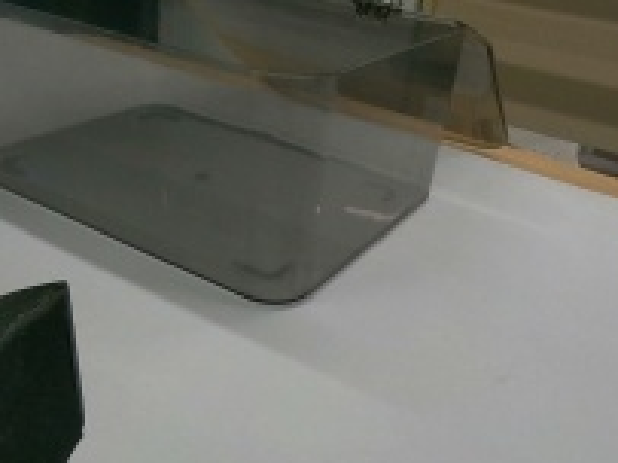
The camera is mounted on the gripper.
The camera is separated from pixel <254, 25> by 42.5cm.
The camera is separated from pixel <117, 290> by 28.1cm.
Relative to the camera, pixel <263, 354> sits at a depth of 25.1cm.
Between pixel <269, 220> and pixel <41, 135>, the one more in the foreground is pixel <269, 220>.
